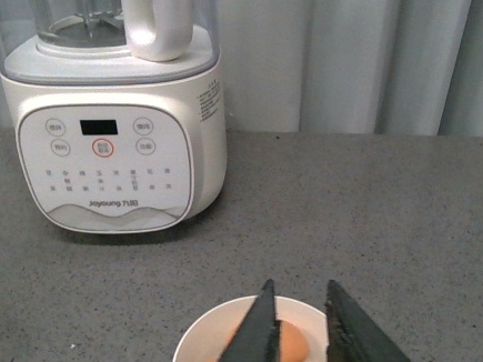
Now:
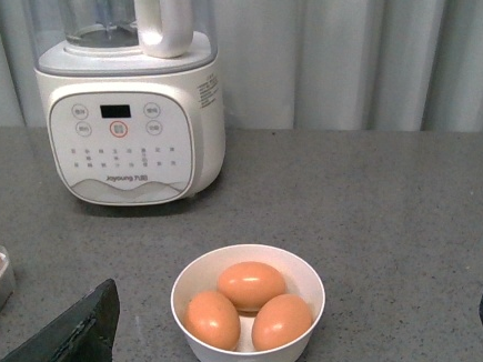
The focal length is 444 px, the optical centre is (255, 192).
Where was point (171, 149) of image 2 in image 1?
[166, 170]
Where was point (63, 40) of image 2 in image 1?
[35, 36]
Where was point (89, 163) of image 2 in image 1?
[68, 187]
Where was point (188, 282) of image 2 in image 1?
[191, 348]
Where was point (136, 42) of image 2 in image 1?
[122, 41]
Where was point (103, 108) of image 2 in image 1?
[84, 123]
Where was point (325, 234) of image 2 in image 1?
[345, 268]
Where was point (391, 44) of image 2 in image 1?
[409, 39]
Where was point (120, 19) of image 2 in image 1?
[103, 10]
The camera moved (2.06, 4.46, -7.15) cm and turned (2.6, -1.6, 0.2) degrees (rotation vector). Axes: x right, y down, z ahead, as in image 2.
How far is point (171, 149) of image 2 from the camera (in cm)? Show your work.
Match in image 1: (166, 170)
Lens distortion: small
Without the rotation = (166, 170) rotated by (-2.6, 1.6, -0.2) degrees = (179, 191)
Parallax in y = 191 - 149 = 42 px
Pixels from centre = 191 - 192 = -1 px
Depth = (focal length · move down - pixels from centre · move ahead) / parallax = (444 · 4.46 - (-1) · (-7.15)) / 42 = (1980.24 - 7.15) / 42 = 1973.09 / 42 = 47.0 cm
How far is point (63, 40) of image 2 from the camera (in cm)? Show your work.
Match in image 1: (35, 36)
Lens distortion: small
Without the rotation = (35, 36) rotated by (-2.6, 1.6, -0.2) degrees = (53, 61)
Parallax in y = 61 - 40 = 21 px
Pixels from centre = 61 - 192 = -131 px
Depth = (focal length · move down - pixels from centre · move ahead) / parallax = (444 · 4.46 - (-131) · (-7.15)) / 21 = (1980.24 - 936.65) / 21 = 1043.59 / 21 = 49.7 cm
